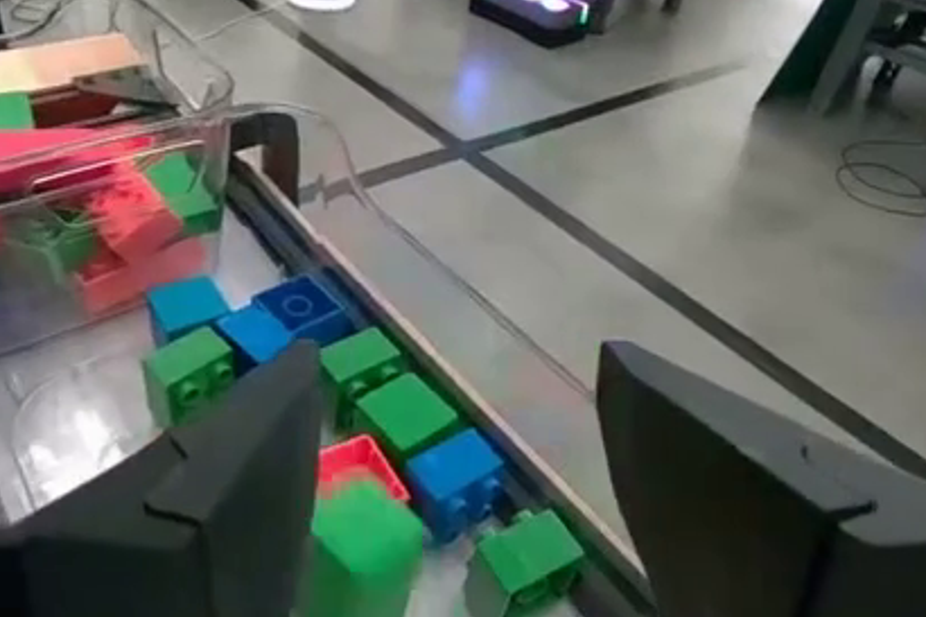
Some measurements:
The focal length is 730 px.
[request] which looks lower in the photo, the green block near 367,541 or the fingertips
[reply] the green block near 367,541
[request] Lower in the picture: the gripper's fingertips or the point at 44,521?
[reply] the point at 44,521
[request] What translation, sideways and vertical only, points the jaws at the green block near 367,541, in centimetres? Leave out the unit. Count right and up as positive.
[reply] -1.6, -10.5
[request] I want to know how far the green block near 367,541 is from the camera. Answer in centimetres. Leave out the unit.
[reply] 22.4
